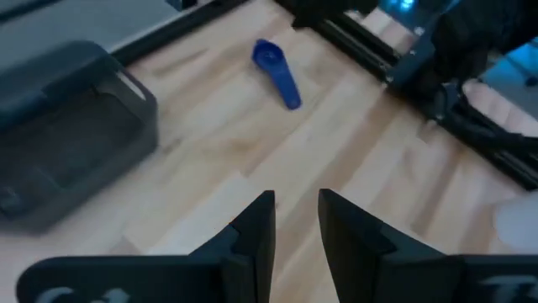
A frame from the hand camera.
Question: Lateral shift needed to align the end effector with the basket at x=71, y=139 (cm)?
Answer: left: 26.4

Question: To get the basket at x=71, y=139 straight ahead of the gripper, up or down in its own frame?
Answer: down

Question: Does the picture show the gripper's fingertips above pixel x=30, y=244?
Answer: yes

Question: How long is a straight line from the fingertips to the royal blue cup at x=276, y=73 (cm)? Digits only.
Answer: 37.2

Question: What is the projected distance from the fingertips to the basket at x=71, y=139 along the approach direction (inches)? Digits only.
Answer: 9.0

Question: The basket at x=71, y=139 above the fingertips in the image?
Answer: yes

